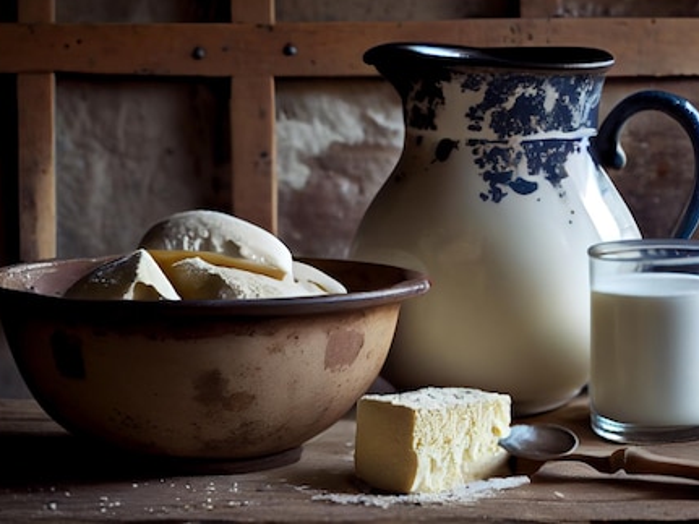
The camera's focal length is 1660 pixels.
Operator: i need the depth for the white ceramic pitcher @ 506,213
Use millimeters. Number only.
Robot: 1031
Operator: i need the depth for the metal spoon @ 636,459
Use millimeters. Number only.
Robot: 927
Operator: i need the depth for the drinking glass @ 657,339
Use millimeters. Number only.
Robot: 982
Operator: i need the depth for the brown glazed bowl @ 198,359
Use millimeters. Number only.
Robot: 897
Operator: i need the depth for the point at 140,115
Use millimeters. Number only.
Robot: 1417
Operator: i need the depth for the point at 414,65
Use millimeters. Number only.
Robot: 1037
